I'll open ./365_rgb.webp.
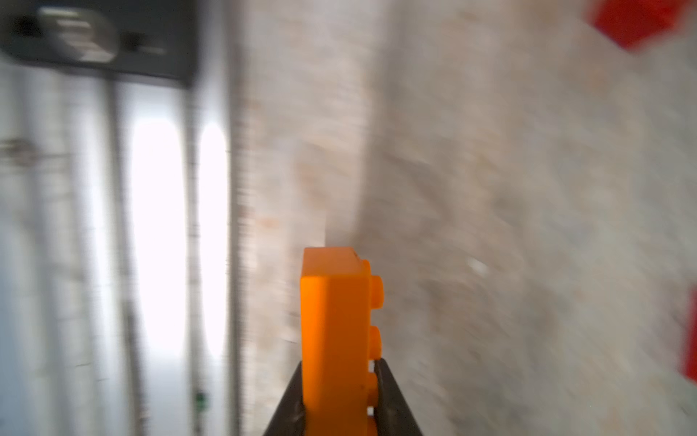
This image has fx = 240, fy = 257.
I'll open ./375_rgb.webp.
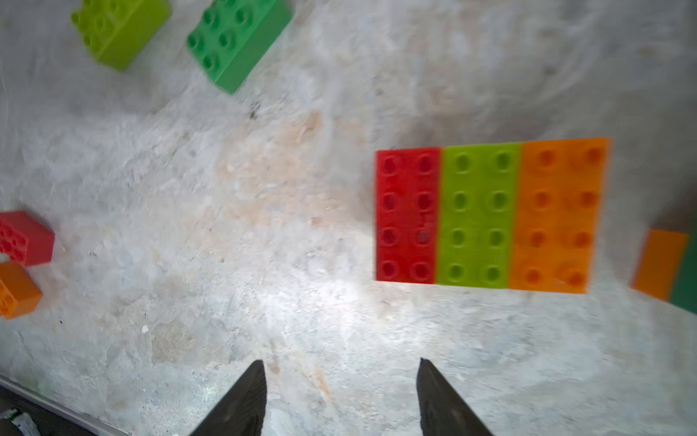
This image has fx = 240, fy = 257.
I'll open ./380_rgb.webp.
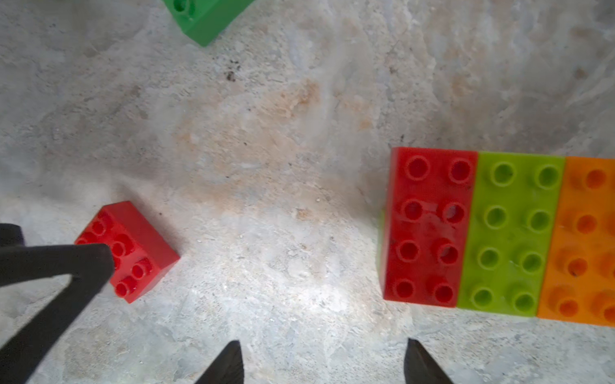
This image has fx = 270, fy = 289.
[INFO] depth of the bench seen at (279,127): 16.1 cm
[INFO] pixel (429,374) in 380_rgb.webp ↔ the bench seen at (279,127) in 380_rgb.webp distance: 13.0 cm
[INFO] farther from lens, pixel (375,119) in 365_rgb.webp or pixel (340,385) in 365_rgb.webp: pixel (375,119) in 365_rgb.webp
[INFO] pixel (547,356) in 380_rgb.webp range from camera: 14.8 cm
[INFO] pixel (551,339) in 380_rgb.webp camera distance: 14.7 cm
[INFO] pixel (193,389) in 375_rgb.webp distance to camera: 23.5 cm
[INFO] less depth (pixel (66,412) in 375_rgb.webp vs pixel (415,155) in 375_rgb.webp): pixel (415,155) in 375_rgb.webp
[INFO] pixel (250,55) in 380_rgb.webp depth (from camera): 15.9 cm
